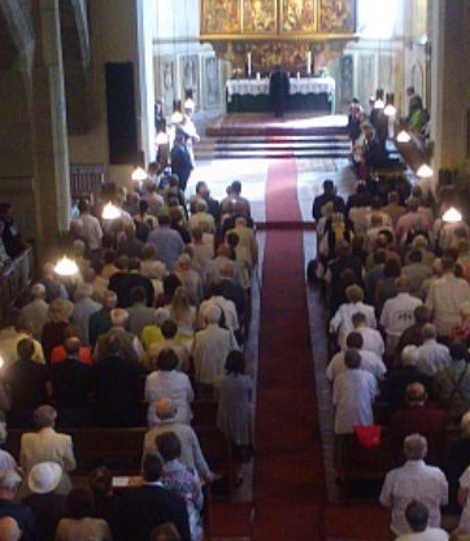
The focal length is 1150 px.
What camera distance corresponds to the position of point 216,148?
104 ft

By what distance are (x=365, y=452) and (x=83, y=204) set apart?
328 inches

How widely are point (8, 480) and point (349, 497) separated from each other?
4.05 metres

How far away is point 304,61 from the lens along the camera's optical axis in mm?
33795

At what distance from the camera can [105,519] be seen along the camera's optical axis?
8321 mm

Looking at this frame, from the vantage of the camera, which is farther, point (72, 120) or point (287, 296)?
point (72, 120)

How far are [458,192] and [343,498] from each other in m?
11.7

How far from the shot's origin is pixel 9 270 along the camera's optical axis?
1597 cm

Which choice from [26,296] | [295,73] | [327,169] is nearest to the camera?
[26,296]

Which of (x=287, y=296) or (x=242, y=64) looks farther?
(x=242, y=64)

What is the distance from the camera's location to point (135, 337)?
38.4 ft

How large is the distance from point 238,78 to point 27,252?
63.0 feet

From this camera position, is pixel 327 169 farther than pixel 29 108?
Yes

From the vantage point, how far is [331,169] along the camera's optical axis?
2916cm

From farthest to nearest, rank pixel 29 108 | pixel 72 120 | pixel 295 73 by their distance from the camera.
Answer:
pixel 295 73 → pixel 72 120 → pixel 29 108

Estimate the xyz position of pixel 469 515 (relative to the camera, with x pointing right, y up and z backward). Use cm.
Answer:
(167, -174, -815)

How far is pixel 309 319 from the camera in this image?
1700 centimetres

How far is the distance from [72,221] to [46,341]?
6338 mm

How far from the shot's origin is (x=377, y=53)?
115 ft

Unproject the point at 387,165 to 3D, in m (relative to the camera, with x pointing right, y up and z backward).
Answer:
(3.41, 2.35, -25.51)

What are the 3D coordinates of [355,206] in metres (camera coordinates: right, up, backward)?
(1.98, 1.05, -18.84)

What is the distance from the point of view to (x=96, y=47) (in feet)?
76.7

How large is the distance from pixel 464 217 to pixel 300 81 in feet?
48.5
